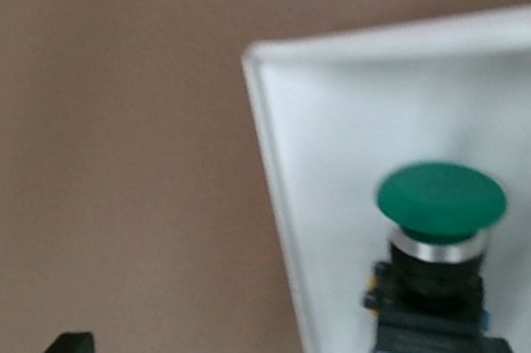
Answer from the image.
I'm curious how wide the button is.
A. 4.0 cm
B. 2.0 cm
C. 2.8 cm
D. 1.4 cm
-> A. 4.0 cm
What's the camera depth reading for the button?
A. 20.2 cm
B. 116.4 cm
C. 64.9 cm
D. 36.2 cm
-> A. 20.2 cm
